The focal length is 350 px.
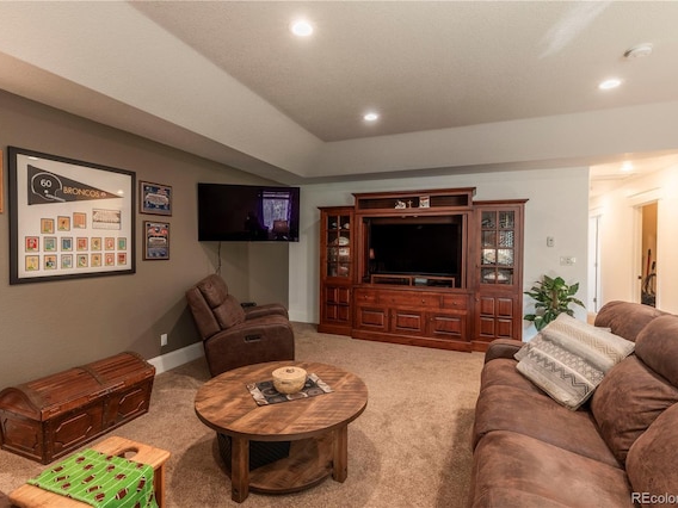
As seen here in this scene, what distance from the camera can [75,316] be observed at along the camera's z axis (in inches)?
107

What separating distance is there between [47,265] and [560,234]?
541 centimetres

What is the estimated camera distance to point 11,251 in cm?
233

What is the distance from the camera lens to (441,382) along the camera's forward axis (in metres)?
3.42

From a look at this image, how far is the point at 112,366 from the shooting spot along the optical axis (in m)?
2.62

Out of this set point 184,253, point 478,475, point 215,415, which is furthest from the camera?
point 184,253

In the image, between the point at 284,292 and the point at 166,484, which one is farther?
the point at 284,292

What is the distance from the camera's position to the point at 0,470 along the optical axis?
77.0 inches

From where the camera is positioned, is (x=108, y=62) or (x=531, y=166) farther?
(x=531, y=166)

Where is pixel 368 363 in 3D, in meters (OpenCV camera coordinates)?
(0.32, 1.22, 3.93)

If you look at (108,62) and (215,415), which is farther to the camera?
(108,62)

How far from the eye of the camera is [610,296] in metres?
6.54

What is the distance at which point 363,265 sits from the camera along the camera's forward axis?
5.07m

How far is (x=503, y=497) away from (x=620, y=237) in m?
6.74

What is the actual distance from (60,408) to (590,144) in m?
5.19

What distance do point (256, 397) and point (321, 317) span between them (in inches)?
132

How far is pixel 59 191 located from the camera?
8.55 ft

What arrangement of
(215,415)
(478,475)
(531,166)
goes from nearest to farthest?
1. (478,475)
2. (215,415)
3. (531,166)

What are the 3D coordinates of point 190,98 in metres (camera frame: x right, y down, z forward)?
(-1.22, -1.28, 2.85)

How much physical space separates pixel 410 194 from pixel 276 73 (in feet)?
8.19

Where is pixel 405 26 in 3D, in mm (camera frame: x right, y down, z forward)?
(417, -1438, 2243)

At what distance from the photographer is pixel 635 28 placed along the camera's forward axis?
2.26m

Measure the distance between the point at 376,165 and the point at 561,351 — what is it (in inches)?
130
